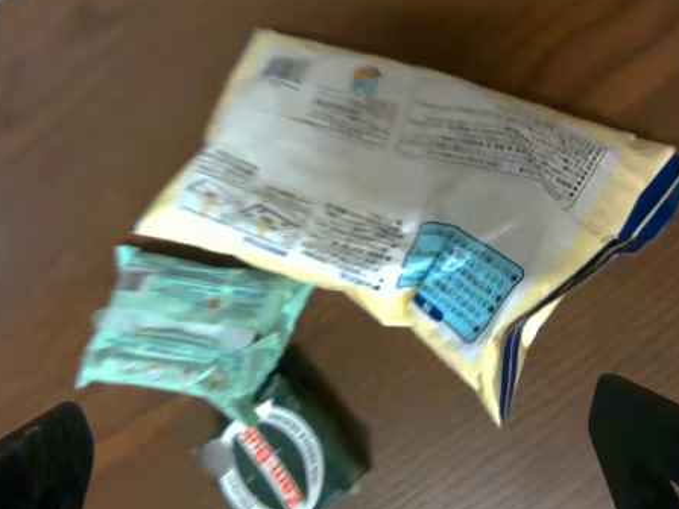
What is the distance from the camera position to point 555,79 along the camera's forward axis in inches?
9.30

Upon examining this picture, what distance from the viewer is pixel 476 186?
203 mm

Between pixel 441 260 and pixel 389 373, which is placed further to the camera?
pixel 389 373

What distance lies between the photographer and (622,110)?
0.226m

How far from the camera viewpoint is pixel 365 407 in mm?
248

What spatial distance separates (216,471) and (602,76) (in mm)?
265

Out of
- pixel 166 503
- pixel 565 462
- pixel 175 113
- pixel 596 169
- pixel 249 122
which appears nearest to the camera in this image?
pixel 596 169

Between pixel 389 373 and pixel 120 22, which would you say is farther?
pixel 120 22

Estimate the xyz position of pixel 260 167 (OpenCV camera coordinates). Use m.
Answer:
(-0.038, -0.042, 0.237)

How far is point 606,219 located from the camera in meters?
0.187

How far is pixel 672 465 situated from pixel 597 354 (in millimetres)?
162

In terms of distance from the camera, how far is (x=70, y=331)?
0.313 metres

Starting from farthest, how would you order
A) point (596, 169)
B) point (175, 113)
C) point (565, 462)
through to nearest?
point (175, 113), point (565, 462), point (596, 169)

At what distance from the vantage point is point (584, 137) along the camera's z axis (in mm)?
203

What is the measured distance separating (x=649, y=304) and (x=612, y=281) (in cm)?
1.7

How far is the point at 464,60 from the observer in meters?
0.252

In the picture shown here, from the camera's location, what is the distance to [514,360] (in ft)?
0.601

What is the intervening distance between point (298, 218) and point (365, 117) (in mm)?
58

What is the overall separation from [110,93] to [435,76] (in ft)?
0.725

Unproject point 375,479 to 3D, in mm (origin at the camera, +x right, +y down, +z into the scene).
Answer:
(18, 110, 242)

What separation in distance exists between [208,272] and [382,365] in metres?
0.104

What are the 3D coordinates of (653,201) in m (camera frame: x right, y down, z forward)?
(0.119, -0.020, 0.189)

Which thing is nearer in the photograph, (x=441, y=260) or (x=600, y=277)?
(x=441, y=260)
